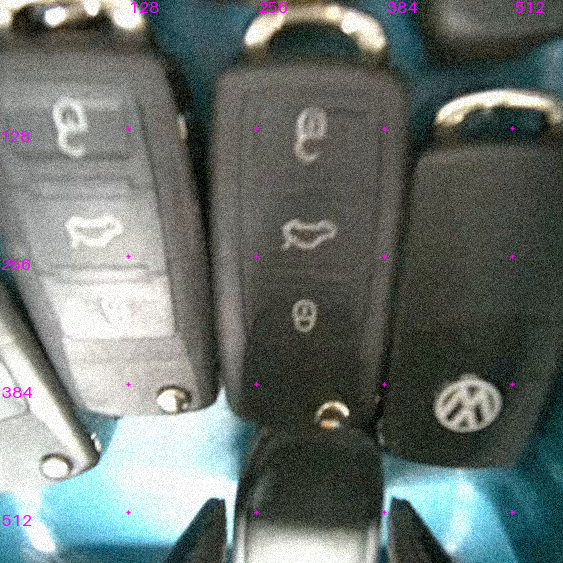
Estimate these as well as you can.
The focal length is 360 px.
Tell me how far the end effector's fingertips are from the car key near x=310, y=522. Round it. 2 cm.
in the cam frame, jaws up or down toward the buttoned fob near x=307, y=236 Up, as the camera sees it.
